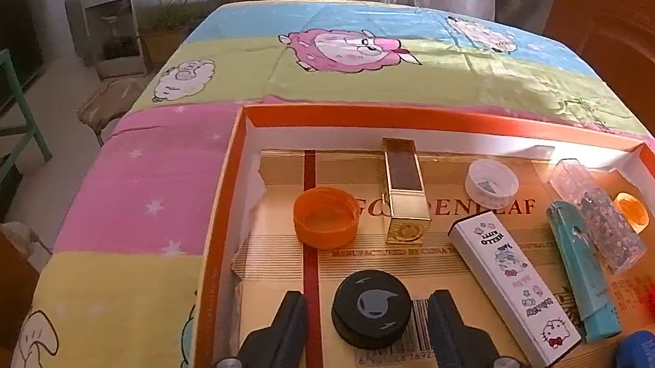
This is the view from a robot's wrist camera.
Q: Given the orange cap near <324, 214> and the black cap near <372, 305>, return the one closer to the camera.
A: The black cap
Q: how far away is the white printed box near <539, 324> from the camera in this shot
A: Around 12.5 cm
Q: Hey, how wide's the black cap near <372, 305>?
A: Around 2.8 cm
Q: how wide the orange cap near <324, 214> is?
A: Around 3.0 cm
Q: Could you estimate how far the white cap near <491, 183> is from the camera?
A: Around 18.5 cm
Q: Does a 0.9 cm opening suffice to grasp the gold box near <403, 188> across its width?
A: No
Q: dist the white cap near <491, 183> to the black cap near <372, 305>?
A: Around 10.4 cm
